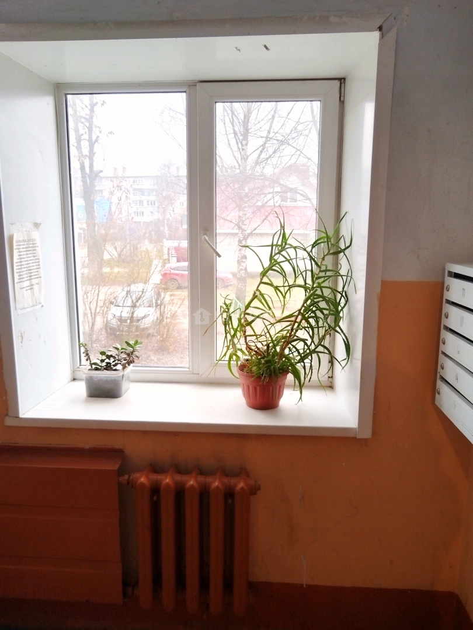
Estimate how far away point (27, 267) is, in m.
1.990
